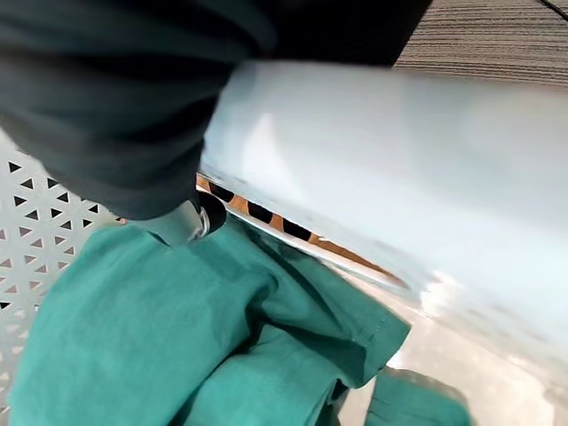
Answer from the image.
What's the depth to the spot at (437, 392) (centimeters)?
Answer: 13.2
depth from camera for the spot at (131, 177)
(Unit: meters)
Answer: 0.066
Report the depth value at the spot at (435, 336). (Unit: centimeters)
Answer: 14.0
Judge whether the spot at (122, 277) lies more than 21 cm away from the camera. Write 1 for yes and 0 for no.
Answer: 0
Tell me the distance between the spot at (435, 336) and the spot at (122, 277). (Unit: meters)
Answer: 0.166
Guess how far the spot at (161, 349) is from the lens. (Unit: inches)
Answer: 5.3
